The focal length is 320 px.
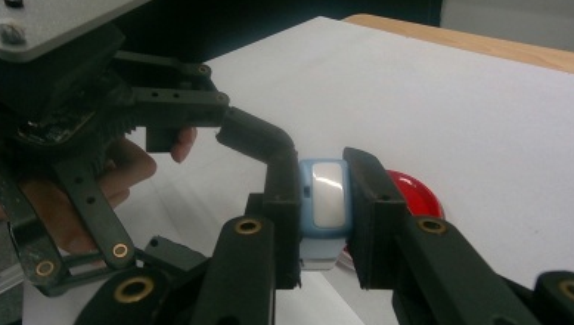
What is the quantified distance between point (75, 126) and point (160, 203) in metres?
0.157

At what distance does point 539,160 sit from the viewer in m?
0.234

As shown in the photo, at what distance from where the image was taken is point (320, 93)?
1.203ft

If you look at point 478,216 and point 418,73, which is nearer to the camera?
point 478,216

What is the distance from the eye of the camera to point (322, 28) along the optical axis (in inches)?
20.70

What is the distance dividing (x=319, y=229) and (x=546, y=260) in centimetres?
16.9

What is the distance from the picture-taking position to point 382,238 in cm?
7.6

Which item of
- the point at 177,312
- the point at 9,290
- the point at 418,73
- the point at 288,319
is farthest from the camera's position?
the point at 9,290

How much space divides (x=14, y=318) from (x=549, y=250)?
130.5 cm

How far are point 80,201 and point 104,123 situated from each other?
1.48 inches

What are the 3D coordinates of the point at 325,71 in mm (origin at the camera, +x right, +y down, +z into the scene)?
(49, -116, 408)

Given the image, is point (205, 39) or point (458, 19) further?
point (458, 19)

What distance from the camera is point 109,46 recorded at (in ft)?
0.385

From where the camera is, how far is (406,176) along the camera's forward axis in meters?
0.224

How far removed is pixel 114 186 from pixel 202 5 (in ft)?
1.806

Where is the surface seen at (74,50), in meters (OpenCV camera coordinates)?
(-0.071, -0.037, 0.106)

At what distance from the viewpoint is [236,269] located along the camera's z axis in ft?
0.189

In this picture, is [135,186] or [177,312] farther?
[135,186]

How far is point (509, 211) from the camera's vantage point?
0.205 meters

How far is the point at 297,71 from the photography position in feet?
1.384

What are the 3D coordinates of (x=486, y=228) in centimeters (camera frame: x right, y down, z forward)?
(12.6, 4.1, 19.9)

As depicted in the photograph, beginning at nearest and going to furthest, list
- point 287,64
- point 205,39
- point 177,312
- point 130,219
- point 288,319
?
point 177,312, point 288,319, point 130,219, point 287,64, point 205,39

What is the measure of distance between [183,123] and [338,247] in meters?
0.108
